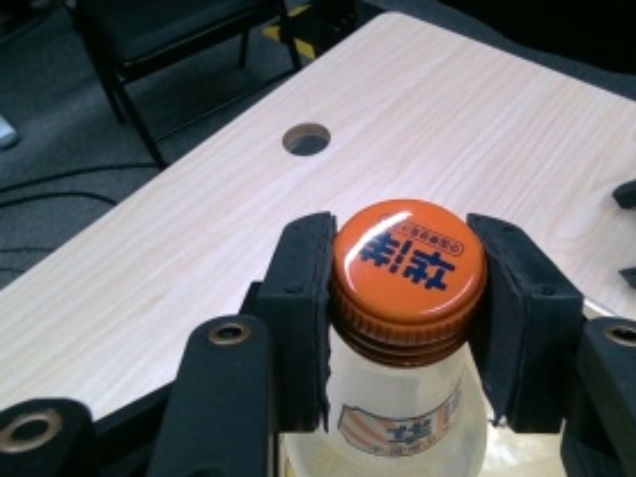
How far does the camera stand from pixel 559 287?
7.4 cm

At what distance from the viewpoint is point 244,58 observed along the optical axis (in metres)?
1.64

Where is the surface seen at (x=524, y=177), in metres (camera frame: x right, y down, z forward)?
(0.195, -0.057, 0.453)

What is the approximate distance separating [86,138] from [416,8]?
1.09 metres

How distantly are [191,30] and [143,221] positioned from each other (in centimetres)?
74.5

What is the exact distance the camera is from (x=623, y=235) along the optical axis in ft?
1.33

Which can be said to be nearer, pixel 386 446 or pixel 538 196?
pixel 386 446

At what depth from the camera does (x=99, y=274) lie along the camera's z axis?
445mm

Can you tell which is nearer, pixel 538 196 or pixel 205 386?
pixel 205 386

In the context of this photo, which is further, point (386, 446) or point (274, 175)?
point (274, 175)

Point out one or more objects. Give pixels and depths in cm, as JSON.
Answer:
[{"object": "orange cap", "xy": [407, 260], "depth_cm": 8.9}]

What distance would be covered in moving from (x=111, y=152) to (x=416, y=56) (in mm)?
1162

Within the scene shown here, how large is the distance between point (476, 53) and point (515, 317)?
1.848 feet

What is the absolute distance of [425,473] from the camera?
0.12m

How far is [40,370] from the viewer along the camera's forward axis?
15.70 inches

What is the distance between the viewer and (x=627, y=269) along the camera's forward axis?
0.36 meters

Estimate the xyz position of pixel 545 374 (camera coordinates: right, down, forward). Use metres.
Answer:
(0.036, 0.022, 0.076)

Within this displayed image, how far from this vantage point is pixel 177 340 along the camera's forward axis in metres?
0.40
